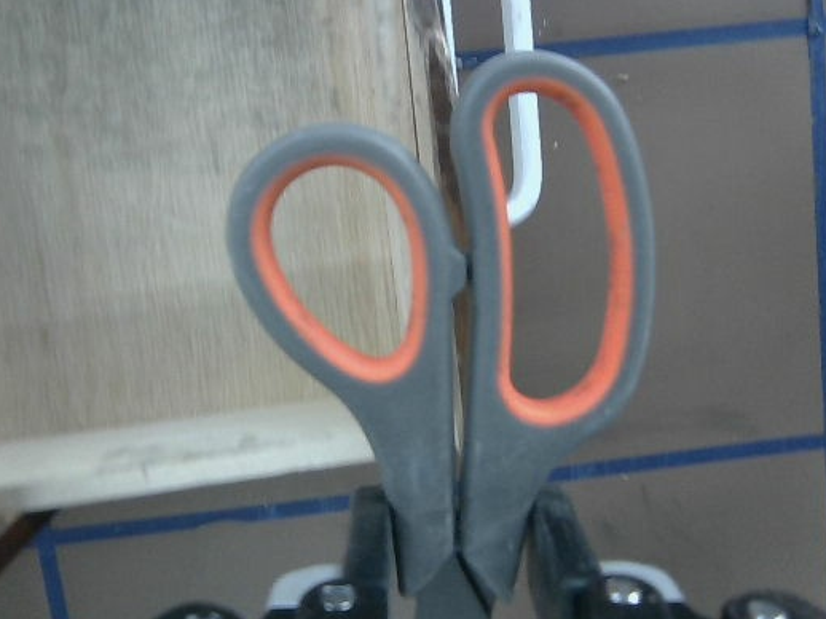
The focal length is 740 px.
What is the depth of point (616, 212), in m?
0.145
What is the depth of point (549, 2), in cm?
40.9
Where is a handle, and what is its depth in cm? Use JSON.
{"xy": [507, 423], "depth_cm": 14.1}
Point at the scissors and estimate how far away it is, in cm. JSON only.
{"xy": [461, 511], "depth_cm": 14.4}
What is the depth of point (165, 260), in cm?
29.2
